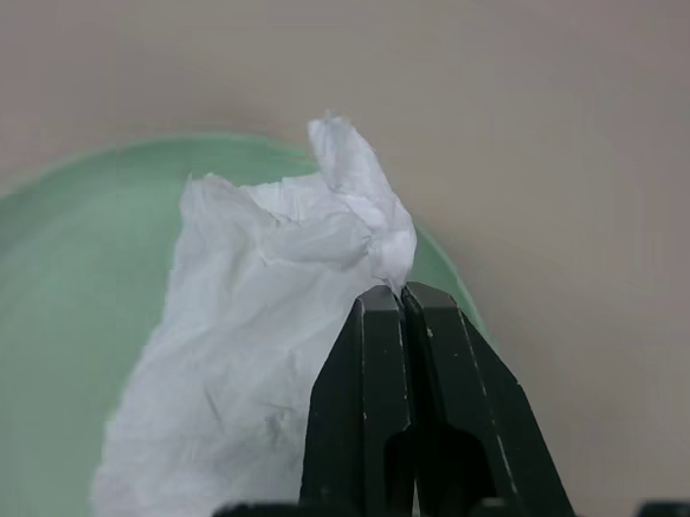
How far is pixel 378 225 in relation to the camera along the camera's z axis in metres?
0.105

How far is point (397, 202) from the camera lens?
4.23 inches

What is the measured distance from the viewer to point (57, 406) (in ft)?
0.480

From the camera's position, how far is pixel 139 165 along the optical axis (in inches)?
7.31

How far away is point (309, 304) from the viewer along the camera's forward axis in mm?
115

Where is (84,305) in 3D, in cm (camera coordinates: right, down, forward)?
(-9.2, 1.7, 16.4)

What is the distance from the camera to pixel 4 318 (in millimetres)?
157

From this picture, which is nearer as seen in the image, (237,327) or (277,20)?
(237,327)

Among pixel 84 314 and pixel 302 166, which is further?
pixel 302 166

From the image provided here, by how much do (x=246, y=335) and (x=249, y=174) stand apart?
3.89 inches

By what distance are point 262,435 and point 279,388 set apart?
11 millimetres

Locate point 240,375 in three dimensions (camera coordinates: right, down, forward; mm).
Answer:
(-25, 28, 111)

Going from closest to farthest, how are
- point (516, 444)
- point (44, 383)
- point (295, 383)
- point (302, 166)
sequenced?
point (516, 444), point (295, 383), point (44, 383), point (302, 166)

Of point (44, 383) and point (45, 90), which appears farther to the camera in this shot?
point (45, 90)

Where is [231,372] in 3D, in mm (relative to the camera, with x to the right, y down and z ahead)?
(-27, 28, 113)

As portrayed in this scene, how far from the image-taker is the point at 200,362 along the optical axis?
0.388 ft

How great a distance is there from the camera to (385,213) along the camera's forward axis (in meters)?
0.106

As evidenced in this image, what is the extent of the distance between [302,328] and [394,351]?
47 mm

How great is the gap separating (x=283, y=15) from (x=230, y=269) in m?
0.188

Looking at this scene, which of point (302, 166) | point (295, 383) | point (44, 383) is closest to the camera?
point (295, 383)

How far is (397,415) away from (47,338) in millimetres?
143

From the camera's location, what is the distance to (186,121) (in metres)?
0.215

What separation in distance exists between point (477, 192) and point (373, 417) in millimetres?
176
